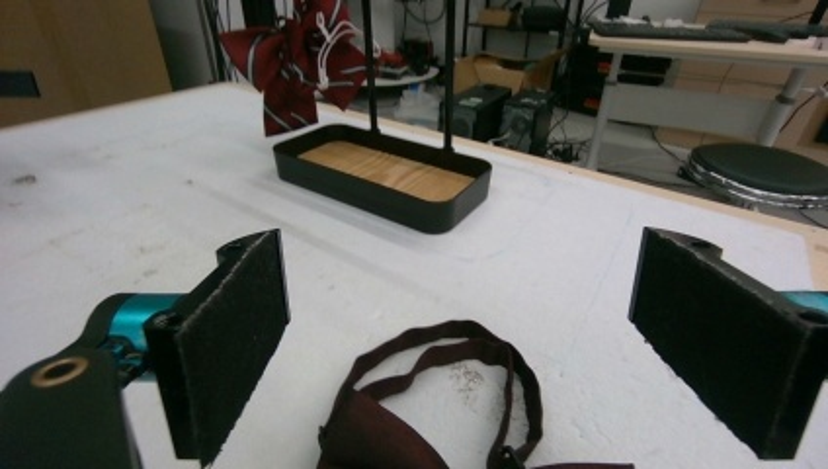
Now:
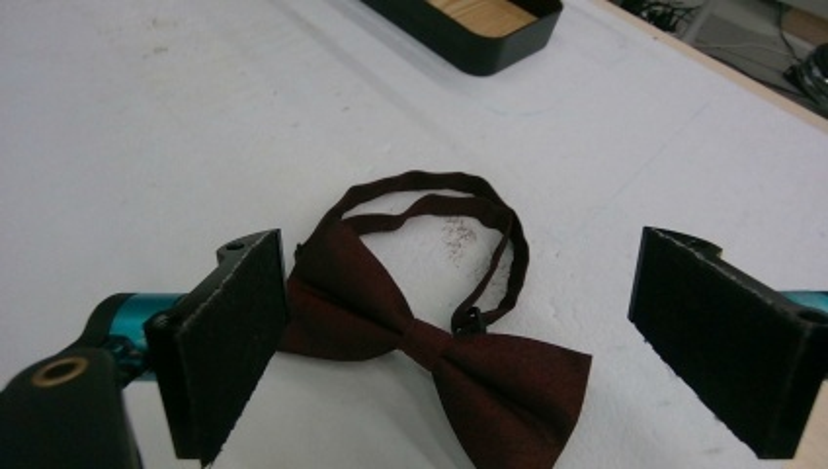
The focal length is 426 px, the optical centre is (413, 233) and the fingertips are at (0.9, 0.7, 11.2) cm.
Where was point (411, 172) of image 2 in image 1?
[407, 331]
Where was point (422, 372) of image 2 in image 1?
out of view
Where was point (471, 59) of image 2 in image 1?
[428, 221]
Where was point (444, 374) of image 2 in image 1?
out of view
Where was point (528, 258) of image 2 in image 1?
[537, 385]
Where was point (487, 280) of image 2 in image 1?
[507, 417]
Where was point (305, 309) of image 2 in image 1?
out of view
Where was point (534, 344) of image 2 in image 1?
[574, 466]
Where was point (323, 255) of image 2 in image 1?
[349, 430]
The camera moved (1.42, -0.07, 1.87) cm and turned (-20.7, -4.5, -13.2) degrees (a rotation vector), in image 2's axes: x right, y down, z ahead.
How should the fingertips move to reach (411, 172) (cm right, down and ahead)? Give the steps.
Same point in image 1: (407, 331)
Lens distortion: small
Without the rotation = (407, 331) rotated by (20.7, 4.5, 13.2) degrees = (436, 176)
Shift in x = 436 - 411 = 25 px
Pixels from centre = 436 - 413 = 23 px
Depth = (focal length * move right - pixels from centre * move ahead) / shift = (426 * 1.42 - 23 * 1.87) / 25 = (604.92 - 43.01) / 25 = 561.91 / 25 = 22.5 cm
Right of the camera = (x - centre x) * depth / focal length = (411 - 413) * 22.5 / 426 = -0.1 cm
Down from the camera = (y - centre y) * depth / focal length = (172 - 233) * 22.5 / 426 = -3.2 cm
Offset = (right, down, depth) - fingertips = (-0.1, -3.2, 22.5) - (0.9, 0.7, 11.2) = (-1.0, -3.9, 11.3) cm
Between the fingers? no
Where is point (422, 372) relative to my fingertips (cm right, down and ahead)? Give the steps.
Same point in image 1: out of view, so can't triangulate
Estimated depth: about 17.3 cm
Right of the camera = (x - centre x) * depth / focal length = (422 - 413) * 17.3 / 426 = 0.4 cm
Down from the camera = (y - centre y) * depth / focal length = (372 - 233) * 17.3 / 426 = 5.6 cm
Offset = (right, down, depth) - fingertips = (0.4, 5.6, 17.3) - (0.9, 0.7, 11.2) = (-0.5, 4.9, 6.1) cm
Between the fingers? no
